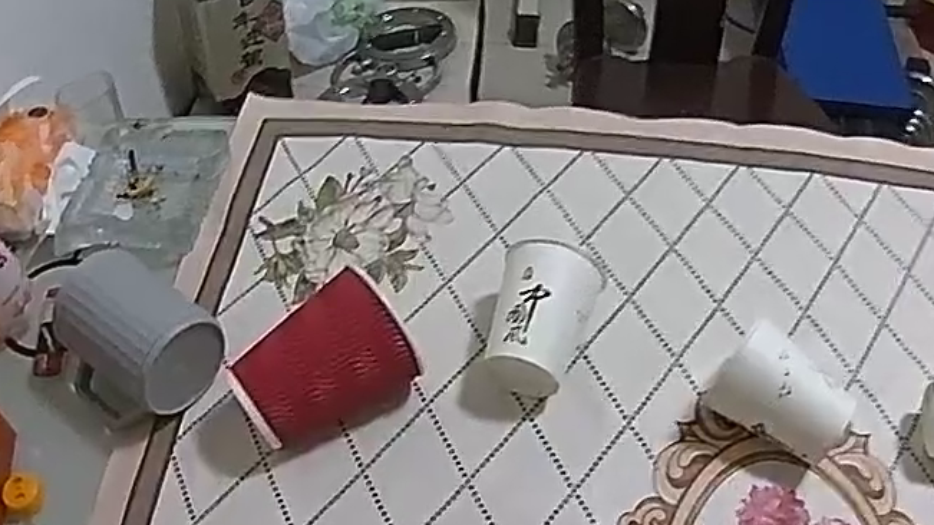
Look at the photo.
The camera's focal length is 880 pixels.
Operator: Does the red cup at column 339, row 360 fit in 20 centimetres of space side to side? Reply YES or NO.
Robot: YES
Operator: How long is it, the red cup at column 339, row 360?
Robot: 11.4 centimetres
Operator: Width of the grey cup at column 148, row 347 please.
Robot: 13.1 centimetres
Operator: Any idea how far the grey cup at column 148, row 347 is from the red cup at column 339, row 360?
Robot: 12.6 centimetres
